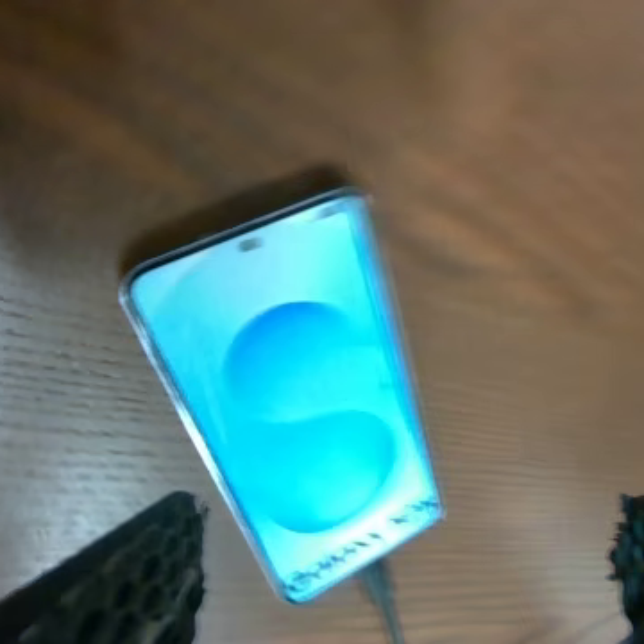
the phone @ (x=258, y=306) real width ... 3 in.
